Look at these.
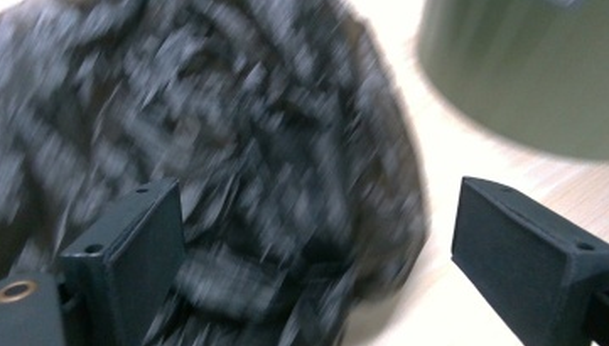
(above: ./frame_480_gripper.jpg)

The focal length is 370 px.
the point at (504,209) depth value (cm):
7.7
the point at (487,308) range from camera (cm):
15.7
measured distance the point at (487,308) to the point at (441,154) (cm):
8.2
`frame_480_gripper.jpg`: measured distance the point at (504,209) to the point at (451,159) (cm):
13.0
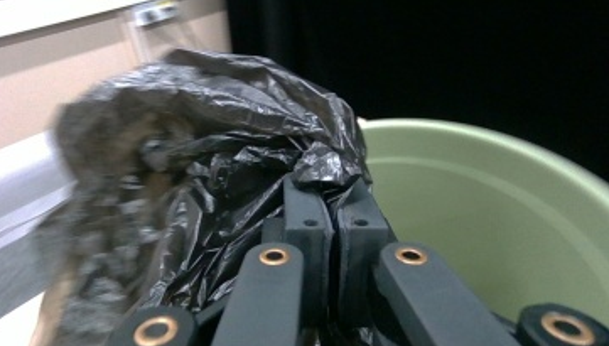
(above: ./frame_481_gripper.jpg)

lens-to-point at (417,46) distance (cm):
116.2
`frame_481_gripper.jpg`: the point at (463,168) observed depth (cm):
26.6
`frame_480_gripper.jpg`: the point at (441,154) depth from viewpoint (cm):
20.3
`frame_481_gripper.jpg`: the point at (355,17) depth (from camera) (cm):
129.0
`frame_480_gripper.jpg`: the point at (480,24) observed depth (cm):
18.2
